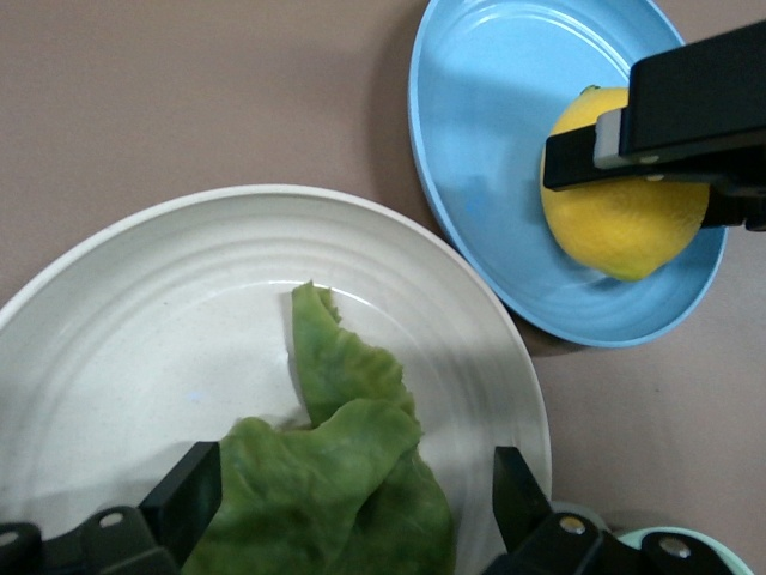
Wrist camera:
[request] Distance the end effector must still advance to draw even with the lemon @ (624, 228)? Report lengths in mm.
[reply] 26mm.
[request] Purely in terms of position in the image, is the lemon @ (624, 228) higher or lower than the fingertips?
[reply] Higher.
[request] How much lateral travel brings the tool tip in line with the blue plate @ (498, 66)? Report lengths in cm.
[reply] Right: 6.5cm.
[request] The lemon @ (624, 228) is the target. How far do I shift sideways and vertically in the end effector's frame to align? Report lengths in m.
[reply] Right: 0.104m, then up: 0.086m.
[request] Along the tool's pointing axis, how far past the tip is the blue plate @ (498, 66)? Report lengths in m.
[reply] 0.078m.
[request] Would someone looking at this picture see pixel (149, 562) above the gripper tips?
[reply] No.
